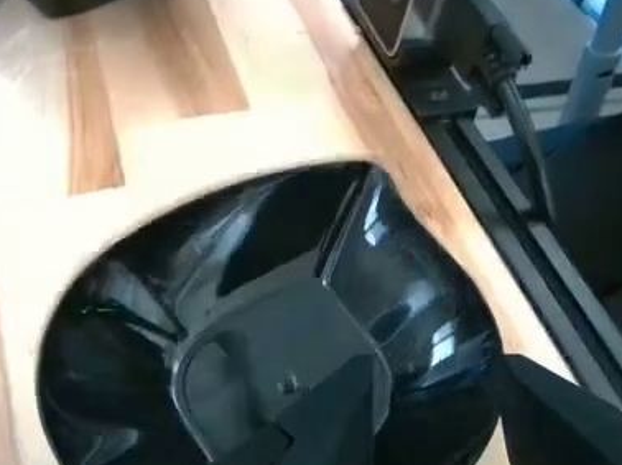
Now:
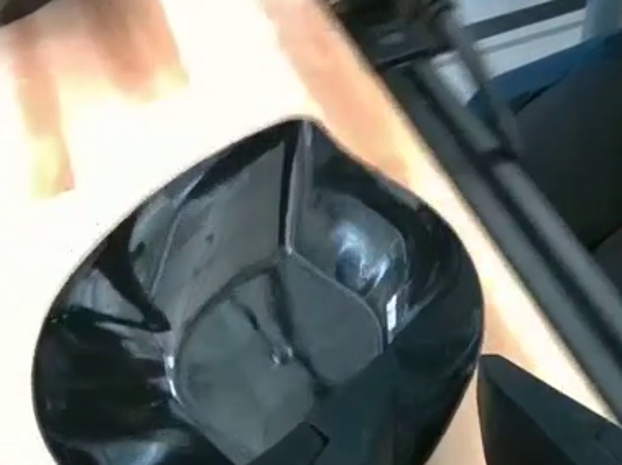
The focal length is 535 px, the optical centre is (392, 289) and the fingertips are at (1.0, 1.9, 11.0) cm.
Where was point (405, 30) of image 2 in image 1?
[451, 90]
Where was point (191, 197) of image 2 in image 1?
[239, 214]
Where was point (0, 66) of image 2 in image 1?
[52, 56]
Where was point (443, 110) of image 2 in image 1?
[486, 169]
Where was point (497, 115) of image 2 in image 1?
[540, 180]
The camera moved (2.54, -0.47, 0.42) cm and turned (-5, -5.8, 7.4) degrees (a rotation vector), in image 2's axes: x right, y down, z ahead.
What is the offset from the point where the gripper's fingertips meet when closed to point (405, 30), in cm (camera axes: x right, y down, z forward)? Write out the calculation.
In image 1: (451, 90)
Lens distortion: small
Corrected for the turn = (451, 90) rotated by (5, 5.8, -7.4) degrees = (479, 22)
Parallax in x = 479 - 405 = 74 px
Pixels from centre = 479 - 392 = 87 px
Depth = (focal length * move right - pixels from centre * move ahead) / parallax = (535 * 2.54 - 87 * 0.42) / 74 = (1358.9 - 36.54) / 74 = 1322.36 / 74 = 17.9 cm
Right of the camera = (x - centre x) * depth / focal length = (405 - 392) * 17.9 / 535 = 0.4 cm
Down from the camera = (y - centre y) * depth / focal length = (30 - 289) * 17.9 / 535 = -8.7 cm
Offset = (right, down, depth) - fingertips = (0.4, -8.7, 17.9) - (1.0, 1.9, 11.0) = (-0.6, -10.6, 6.9) cm
If I closed now, would that point be between the fingertips? no
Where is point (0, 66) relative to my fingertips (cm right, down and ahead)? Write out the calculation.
In image 1: (52, 56)
Lens distortion: small
Corrected for the turn = (52, 56) rotated by (5, 5.8, -7.4) degrees = (84, 57)
Parallax in x = 84 - 0 = 84 px
Pixels from centre = 84 - 392 = -308 px
Depth = (focal length * move right - pixels from centre * move ahead) / parallax = (535 * 2.54 - (-308) * 0.42) / 84 = (1358.9 - (-129.36)) / 84 = 1488.26 / 84 = 17.7 cm
Right of the camera ~ -13.1 cm
Down from the camera ~ -7.5 cm
Offset = (right, down, depth) - fingertips = (-13.1, -7.5, 17.7) - (1.0, 1.9, 11.0) = (-14.1, -9.4, 6.7) cm
If I closed now, would that point be between the fingertips? no
